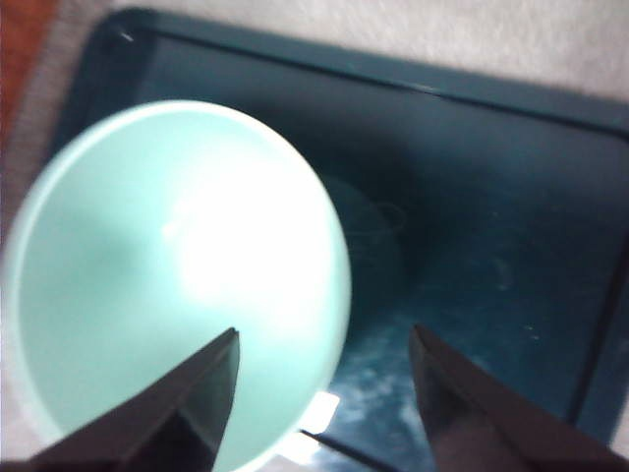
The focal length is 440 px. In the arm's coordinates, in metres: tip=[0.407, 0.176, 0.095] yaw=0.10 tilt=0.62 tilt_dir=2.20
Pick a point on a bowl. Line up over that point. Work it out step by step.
Bowl: pixel (168, 276)
Spot straight below the gripper: (330, 340)
Error right in the picture: about -0.088 m
Error up in the picture: about 0.021 m
Picture right, in the arm's axes = (cos(yaw), sin(yaw)) = (cos(0.10), sin(0.10)) = (0.995, 0.100)
Picture up, in the arm's axes = (-sin(yaw), cos(yaw)) = (-0.100, 0.995)
Move = error right * picture right + error up * picture up = -0.088 * (0.995, 0.100) + 0.021 * (-0.100, 0.995) = (-0.090, 0.012) m
New position = tip + move = (0.407, 0.176) + (-0.090, 0.012) = (0.317, 0.188) m
Length of the move = sqrt((-0.090)^2 + 0.012^2) = 0.091 m
Lined up to begin with (within 0.02 m)? 0.091 >= 0.02, so no
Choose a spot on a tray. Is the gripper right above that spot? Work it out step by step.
Tray: pixel (491, 226)
Spot straight below the gripper: (330, 340)
Error right in the picture: about 0.045 m
Error up in the picture: about 0.040 m
Picture right, in the arm's axes = (cos(yaw), sin(yaw)) = (cos(0.10), sin(0.10)) = (0.995, 0.100)
Picture up, in the arm's axes = (-sin(yaw), cos(yaw)) = (-0.100, 0.995)
Move = error right * picture right + error up * picture up = 0.045 * (0.995, 0.100) + 0.040 * (-0.100, 0.995) = (0.041, 0.044) m
New position = tip + move = (0.407, 0.176) + (0.041, 0.044) = (0.448, 0.220) m
Length of the move = sqrt(0.041^2 + 0.044^2) = 0.060 m
Lined up (within 0.02 m)? 0.060 >= 0.02, so no
